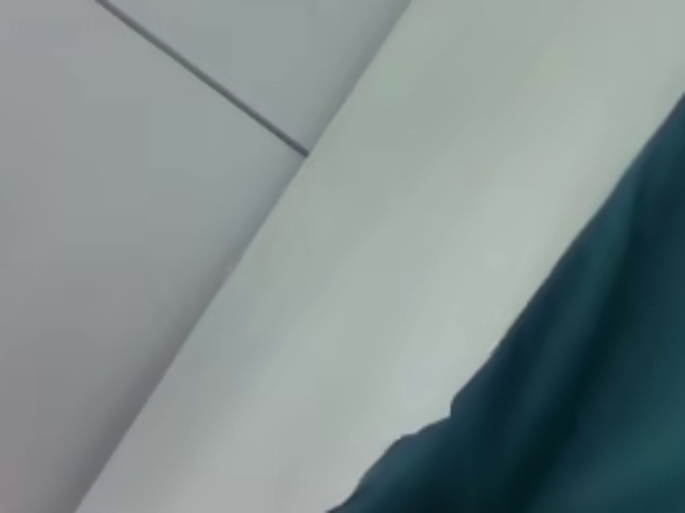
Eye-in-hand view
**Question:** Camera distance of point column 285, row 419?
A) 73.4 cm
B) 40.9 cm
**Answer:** A)

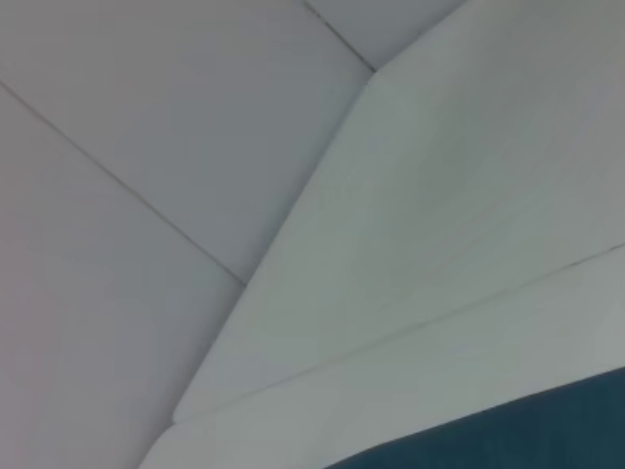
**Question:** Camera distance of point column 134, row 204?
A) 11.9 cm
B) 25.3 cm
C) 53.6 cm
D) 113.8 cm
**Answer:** D)

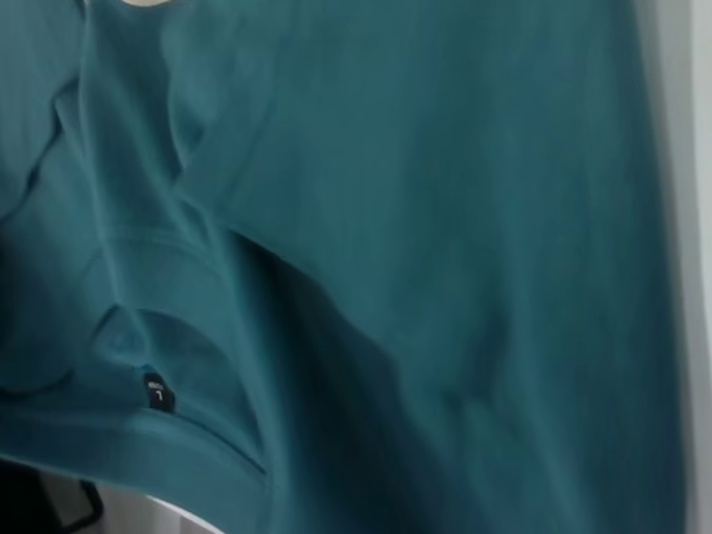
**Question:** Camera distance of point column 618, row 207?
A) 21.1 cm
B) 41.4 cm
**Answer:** A)

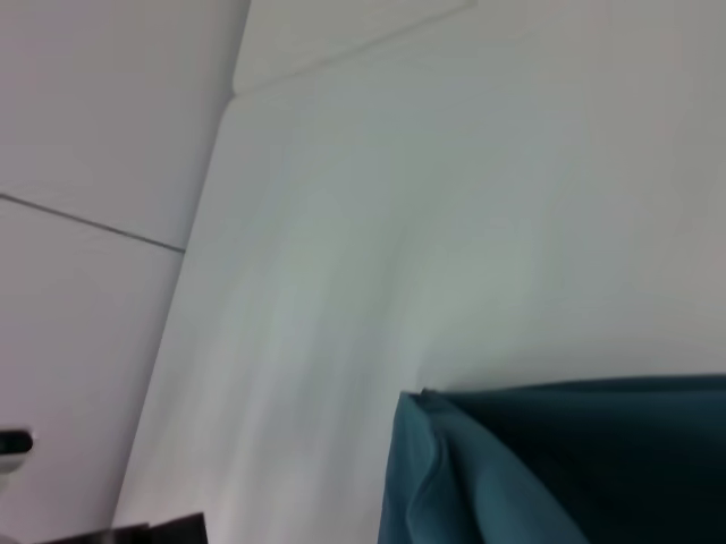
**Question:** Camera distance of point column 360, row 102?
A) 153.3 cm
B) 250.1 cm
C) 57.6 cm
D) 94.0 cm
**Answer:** C)

